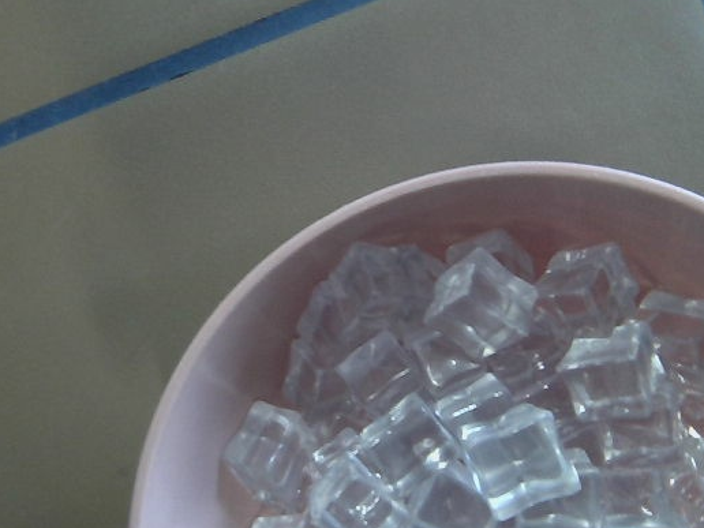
what depth is the surface at x=686, y=333 at
In centimetres, please.
19.3
How far away does the surface at x=561, y=172 sit from the point where this was shot (centimetres)?
15.9
What distance is the surface at x=66, y=394 from the camera at (centimetres)?
26.5
How far off is the surface at x=433, y=210 from whoever took this picture (centimetres)?
17.9
Judging by depth only, is the surface at x=288, y=385 nearer to the viewer than the surface at x=33, y=288? Reply YES or NO.
YES
How much distance separates the camera from the surface at x=464, y=435 (centimetres)?
19.2
